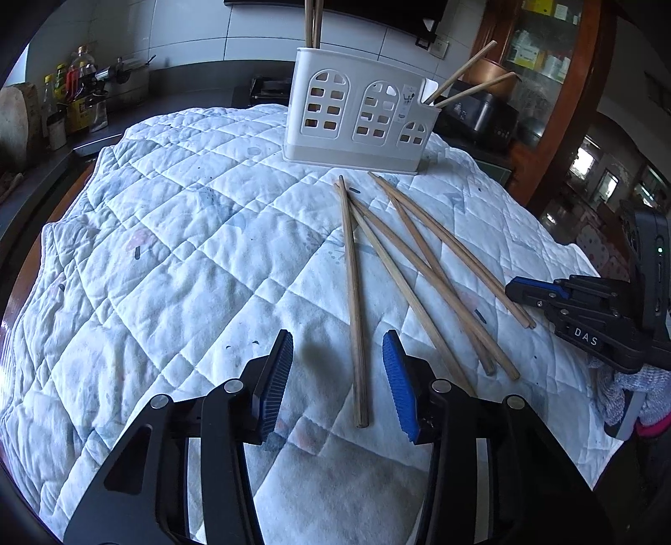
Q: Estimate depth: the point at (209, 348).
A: 125 millimetres
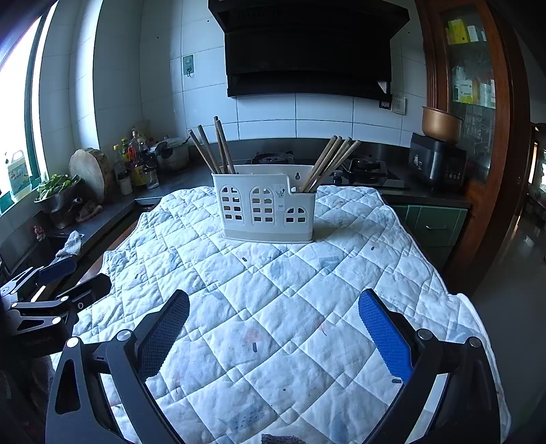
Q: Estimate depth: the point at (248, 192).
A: 372 millimetres
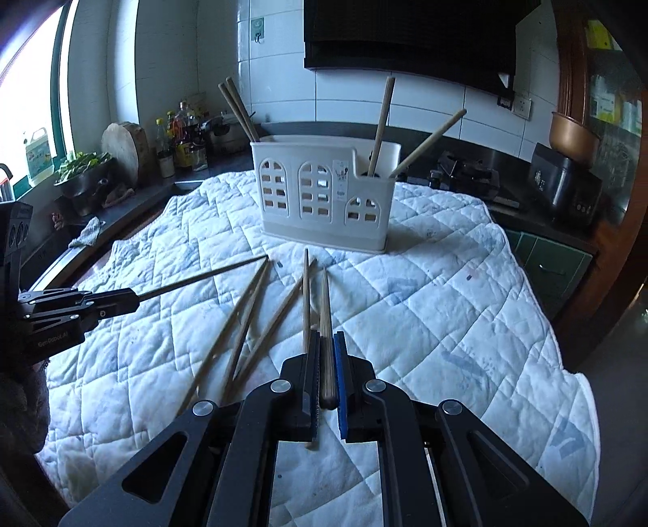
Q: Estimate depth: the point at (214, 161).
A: 885 millimetres
